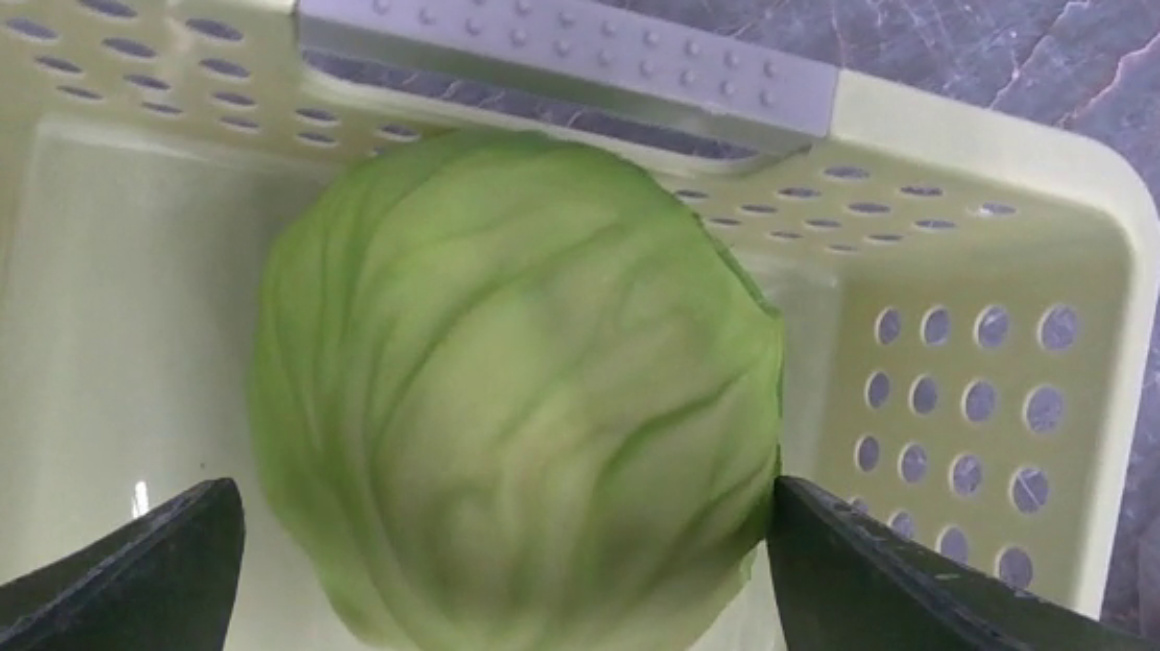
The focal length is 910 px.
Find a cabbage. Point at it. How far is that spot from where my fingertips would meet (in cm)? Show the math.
Where the fingertips would meet: at (503, 503), depth ≈ 14.9 cm
Cabbage: at (516, 376), depth ≈ 12.5 cm
Ahead = object depth - fingertip depth = 12.5 - 14.9 = -2.4 cm
Right of the fingertips ≈ 0.2 cm
Down from the fingertips ≈ -2.0 cm
Distance = √(ahead² + right² + down²) = √((-2.4)² + 0.2² + (-2.0)²) = 3.1 cm
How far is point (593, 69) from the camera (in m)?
0.127
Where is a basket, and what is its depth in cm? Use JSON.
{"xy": [30, 126], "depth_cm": 18.4}
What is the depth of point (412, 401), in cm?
12.6
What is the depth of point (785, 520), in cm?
13.6
